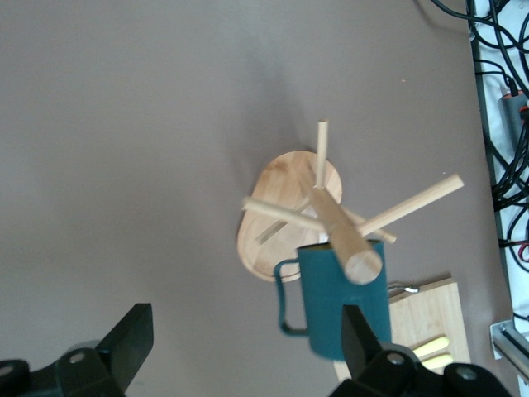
How far in the gripper's pointing direction does the mug at pixel (326, 287) lie beyond the fingertips? In cm, please.
=> Approx. 10 cm
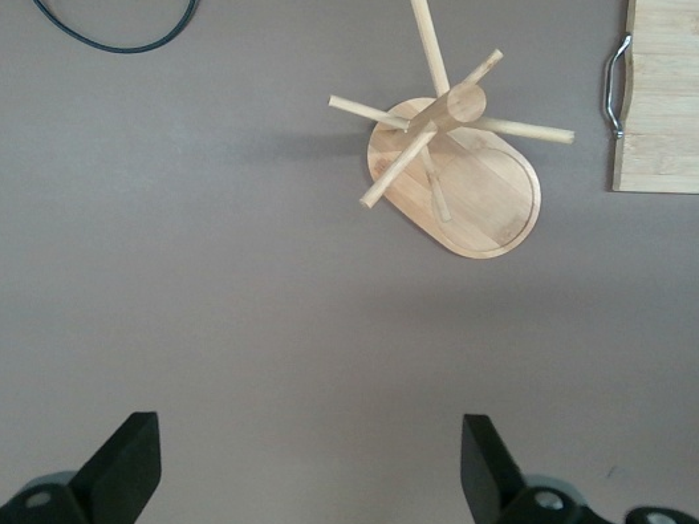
How far in the gripper's pointing direction does the wooden mug tree at pixel (431, 181) lie beyond the fingertips? In cm, please.
=> Approx. 33 cm
